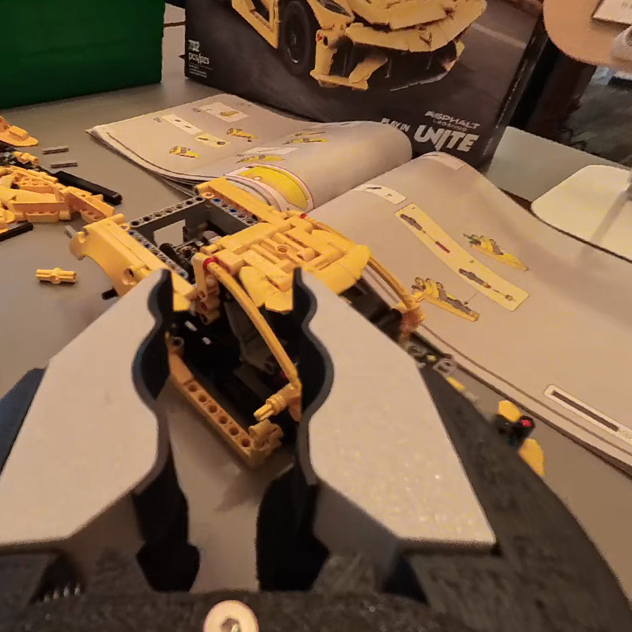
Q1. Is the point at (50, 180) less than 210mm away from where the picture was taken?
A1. no

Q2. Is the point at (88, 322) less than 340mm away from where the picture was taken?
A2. yes

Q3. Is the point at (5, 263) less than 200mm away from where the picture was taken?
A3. no

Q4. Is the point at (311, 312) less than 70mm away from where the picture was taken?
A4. no

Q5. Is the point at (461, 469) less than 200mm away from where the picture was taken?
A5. yes

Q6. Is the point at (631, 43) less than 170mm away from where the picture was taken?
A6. no

